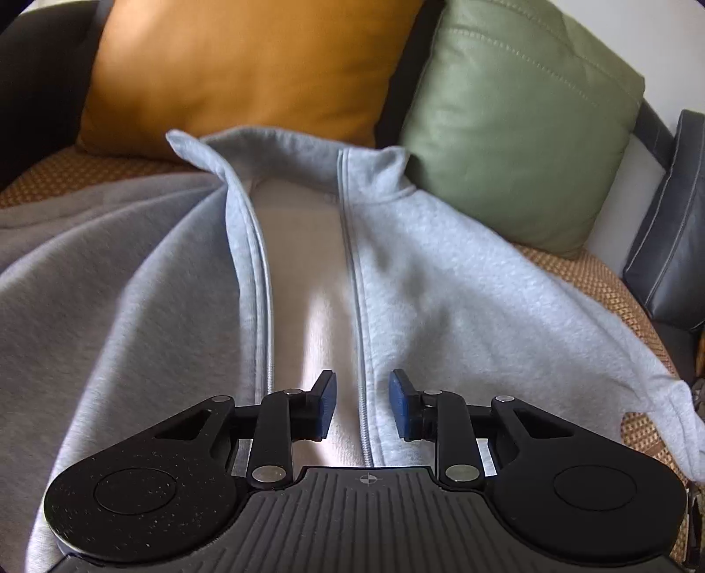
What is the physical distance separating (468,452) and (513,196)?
1.435ft

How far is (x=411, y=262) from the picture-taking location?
0.292 meters

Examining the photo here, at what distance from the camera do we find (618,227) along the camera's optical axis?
632 mm

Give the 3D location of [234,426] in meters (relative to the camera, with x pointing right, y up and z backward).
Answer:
(-0.038, -0.038, -0.086)

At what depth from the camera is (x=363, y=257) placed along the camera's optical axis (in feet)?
0.878

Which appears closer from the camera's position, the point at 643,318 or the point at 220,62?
the point at 220,62

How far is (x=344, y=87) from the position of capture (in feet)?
1.008

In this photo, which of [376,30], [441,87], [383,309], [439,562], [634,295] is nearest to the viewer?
[439,562]

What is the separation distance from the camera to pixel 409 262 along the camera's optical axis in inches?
11.42

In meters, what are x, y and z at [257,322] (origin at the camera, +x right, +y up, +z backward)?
(-0.065, -0.015, -0.193)

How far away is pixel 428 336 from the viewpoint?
23.2 centimetres

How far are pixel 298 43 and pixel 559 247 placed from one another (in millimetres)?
520

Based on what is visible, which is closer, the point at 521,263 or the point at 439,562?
the point at 439,562

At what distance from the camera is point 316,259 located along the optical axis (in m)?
0.251

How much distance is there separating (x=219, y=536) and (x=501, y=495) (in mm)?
52

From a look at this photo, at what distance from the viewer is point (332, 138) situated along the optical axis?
34.3 centimetres

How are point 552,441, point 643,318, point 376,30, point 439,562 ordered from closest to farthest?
1. point 439,562
2. point 552,441
3. point 376,30
4. point 643,318

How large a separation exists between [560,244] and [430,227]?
329mm

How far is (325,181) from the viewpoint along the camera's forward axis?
0.317 meters

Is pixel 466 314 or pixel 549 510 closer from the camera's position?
pixel 549 510

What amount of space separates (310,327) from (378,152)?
22.5 centimetres

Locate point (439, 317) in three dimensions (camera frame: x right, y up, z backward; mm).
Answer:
(59, -16, -252)

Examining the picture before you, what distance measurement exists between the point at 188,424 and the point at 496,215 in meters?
0.460
